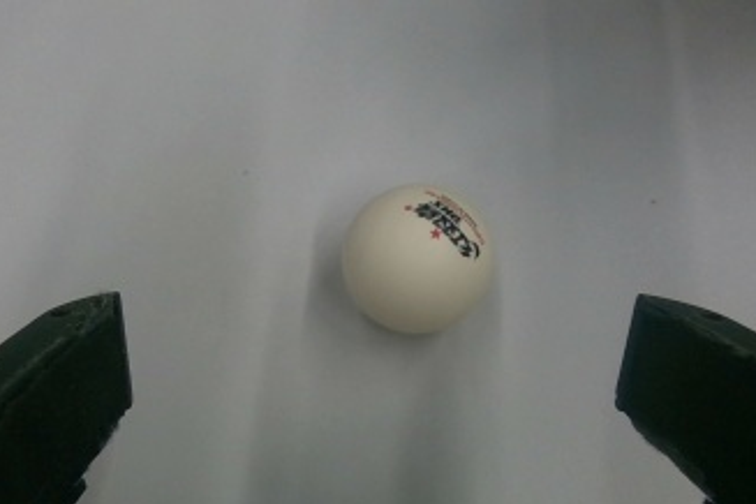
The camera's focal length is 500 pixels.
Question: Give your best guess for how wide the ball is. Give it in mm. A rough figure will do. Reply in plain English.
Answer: About 37 millimetres across.

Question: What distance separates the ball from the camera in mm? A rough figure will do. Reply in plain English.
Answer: 120 millimetres, roughly.

